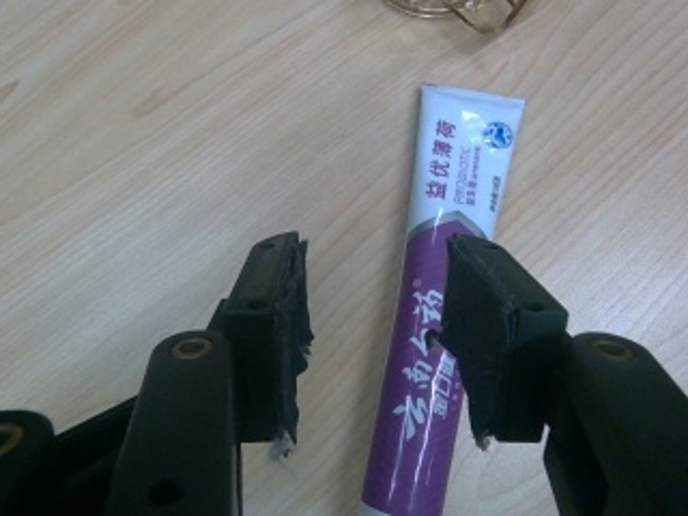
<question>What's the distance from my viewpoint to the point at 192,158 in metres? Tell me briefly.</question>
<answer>Depth: 0.214 m.</answer>
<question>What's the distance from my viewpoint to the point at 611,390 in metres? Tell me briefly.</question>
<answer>Depth: 0.063 m.</answer>
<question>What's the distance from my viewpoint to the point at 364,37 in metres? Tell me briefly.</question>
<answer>Depth: 0.223 m.</answer>
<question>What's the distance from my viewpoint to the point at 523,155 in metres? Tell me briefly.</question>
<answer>Depth: 0.211 m.</answer>
